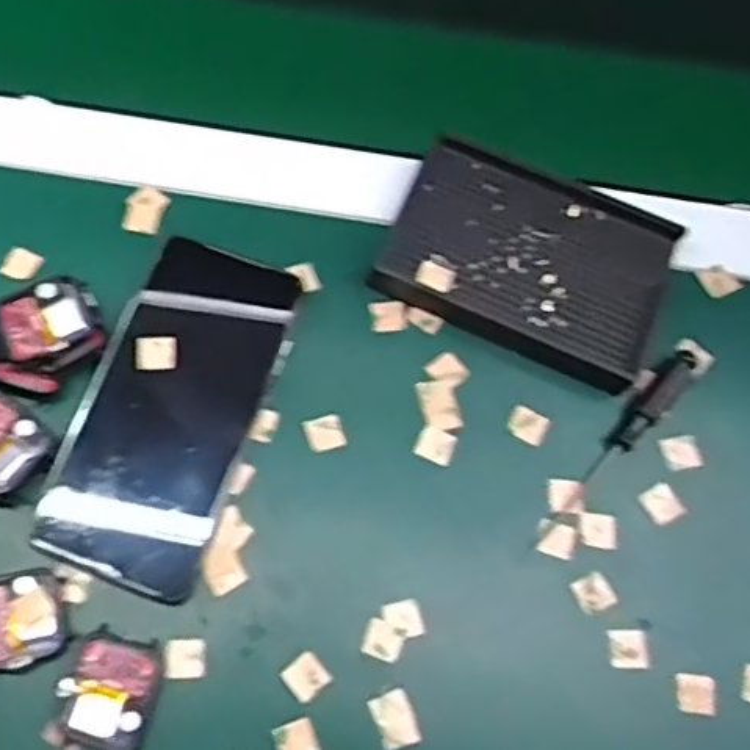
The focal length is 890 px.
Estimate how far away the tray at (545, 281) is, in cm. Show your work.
Edges: (402, 203), (656, 315)
Real size ≈ 14.0 cm
Apparent size = √((656 - 402)² + (315 - 203)²) = 278 px
Distance = focal length · real size / apparent size = 890 · 14.0 / 278 = 44.8 cm
